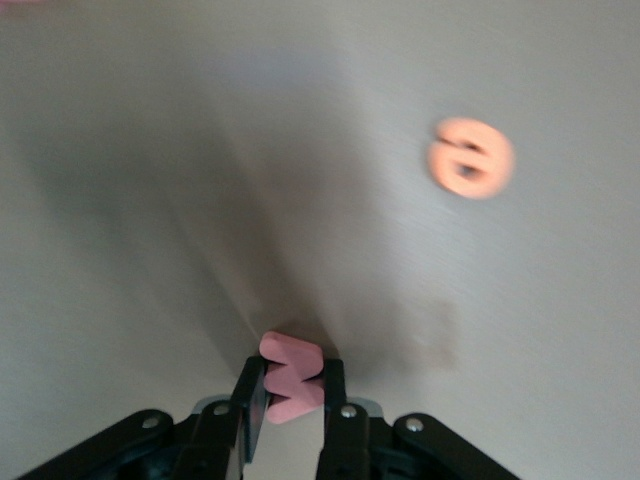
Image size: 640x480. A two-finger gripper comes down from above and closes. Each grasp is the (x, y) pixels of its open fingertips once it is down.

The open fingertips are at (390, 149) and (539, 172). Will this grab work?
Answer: Yes

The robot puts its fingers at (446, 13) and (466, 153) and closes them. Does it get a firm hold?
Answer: No

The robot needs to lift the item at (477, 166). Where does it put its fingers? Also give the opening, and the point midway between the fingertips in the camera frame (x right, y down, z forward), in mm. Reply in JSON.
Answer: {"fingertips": [[464, 90], [466, 223]], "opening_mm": 48, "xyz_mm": [52, -30, 141]}

